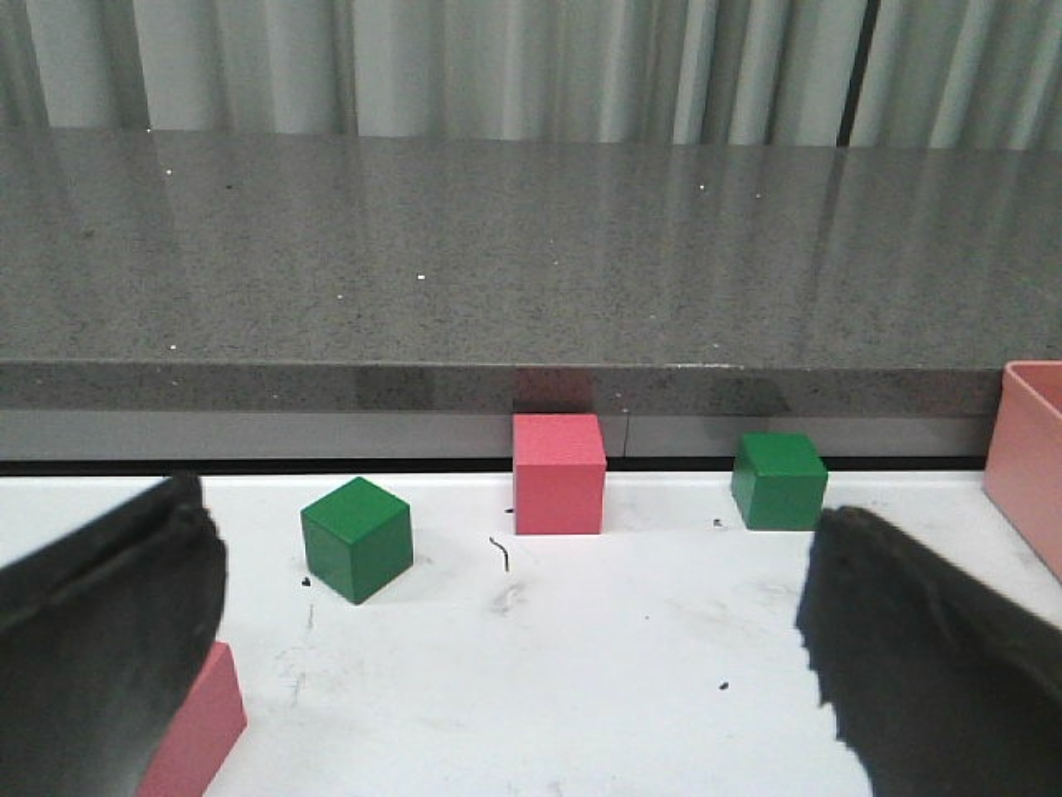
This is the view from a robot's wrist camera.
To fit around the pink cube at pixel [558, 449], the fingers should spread 5.9 cm.
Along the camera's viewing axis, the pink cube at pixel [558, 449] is 54.1 cm out.
